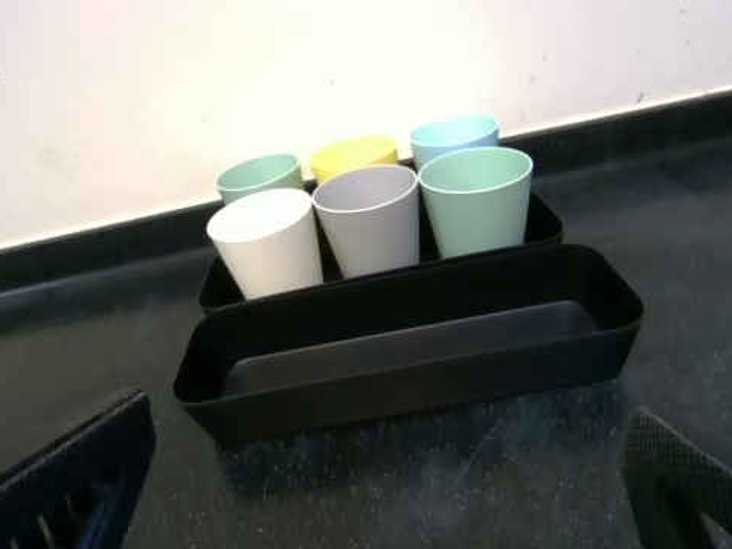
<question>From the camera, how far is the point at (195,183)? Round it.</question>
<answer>I'd say 50 cm.</answer>
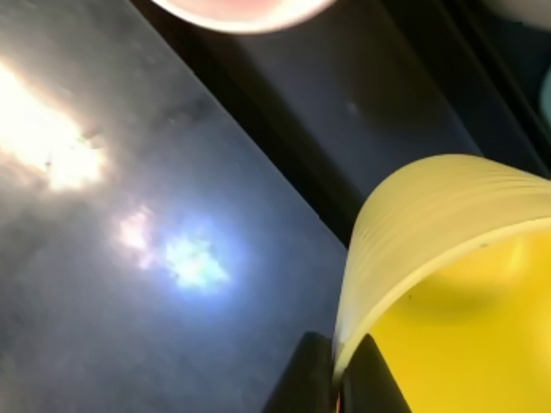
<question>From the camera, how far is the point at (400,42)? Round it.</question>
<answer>I'd say 23 cm.</answer>
